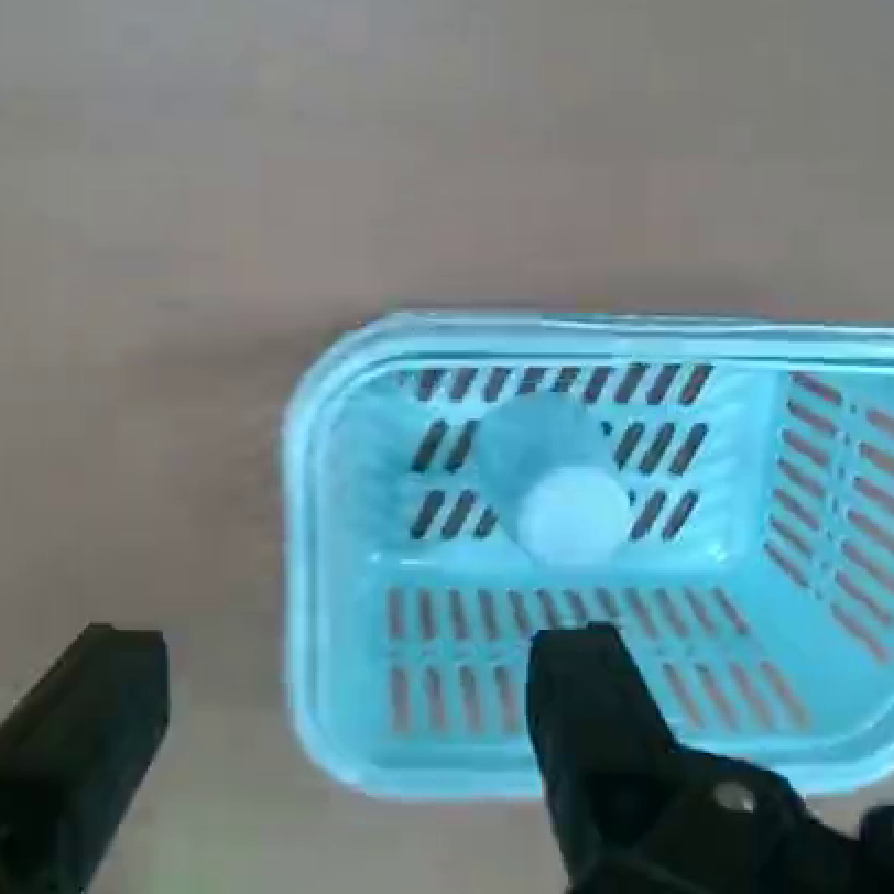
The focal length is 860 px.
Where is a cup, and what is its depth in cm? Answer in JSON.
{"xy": [560, 492], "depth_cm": 38.8}
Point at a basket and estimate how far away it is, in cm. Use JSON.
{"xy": [864, 496], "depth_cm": 39.5}
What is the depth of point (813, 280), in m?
0.460
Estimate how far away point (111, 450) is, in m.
0.465
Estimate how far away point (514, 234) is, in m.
0.445
